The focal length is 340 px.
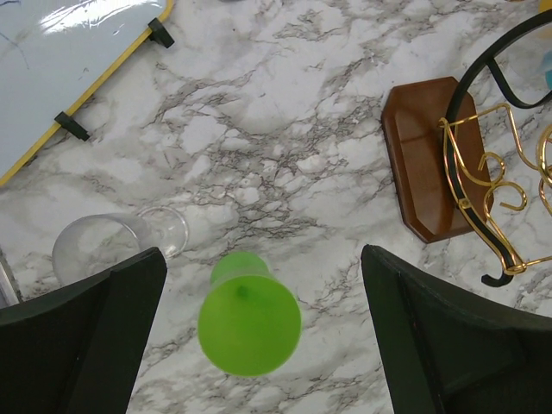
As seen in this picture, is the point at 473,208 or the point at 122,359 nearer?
the point at 122,359

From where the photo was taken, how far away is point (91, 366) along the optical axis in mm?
91

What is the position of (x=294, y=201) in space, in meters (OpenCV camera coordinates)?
(0.020, -0.013, 0.438)

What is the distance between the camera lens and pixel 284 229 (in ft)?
1.432

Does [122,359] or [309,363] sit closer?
[122,359]

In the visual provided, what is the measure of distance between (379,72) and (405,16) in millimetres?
89

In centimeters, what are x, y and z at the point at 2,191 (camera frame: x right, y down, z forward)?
(-32.0, -2.4, 38.6)

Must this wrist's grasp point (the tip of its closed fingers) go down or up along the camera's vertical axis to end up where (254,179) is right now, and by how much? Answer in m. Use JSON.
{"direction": "up", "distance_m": 0.059}

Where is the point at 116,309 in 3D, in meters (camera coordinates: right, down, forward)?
(-0.050, 0.030, 0.104)

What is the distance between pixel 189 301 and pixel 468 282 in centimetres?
38.6

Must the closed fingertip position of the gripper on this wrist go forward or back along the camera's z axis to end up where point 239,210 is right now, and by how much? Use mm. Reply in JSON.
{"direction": "forward", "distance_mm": 278}

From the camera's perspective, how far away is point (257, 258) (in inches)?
16.77

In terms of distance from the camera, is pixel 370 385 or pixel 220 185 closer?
pixel 220 185

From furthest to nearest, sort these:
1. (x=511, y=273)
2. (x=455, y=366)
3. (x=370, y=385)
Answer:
(x=370, y=385), (x=511, y=273), (x=455, y=366)

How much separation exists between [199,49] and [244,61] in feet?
0.187

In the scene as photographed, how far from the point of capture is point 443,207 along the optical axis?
0.452 meters

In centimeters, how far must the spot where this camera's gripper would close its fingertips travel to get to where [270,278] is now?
12.7

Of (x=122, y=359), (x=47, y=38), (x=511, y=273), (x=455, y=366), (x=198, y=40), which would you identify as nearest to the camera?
(x=455, y=366)

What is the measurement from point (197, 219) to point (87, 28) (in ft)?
0.778

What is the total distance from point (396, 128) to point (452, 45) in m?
0.157

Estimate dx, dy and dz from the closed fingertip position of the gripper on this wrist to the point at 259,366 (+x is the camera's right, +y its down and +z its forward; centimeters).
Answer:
(-0.9, 10.4, 11.8)

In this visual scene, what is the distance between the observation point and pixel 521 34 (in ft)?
1.012

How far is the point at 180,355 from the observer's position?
0.418 m

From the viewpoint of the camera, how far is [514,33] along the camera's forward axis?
1.019 feet

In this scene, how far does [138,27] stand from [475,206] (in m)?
0.482

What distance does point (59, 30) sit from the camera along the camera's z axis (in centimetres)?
34.2

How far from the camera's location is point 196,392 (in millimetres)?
421
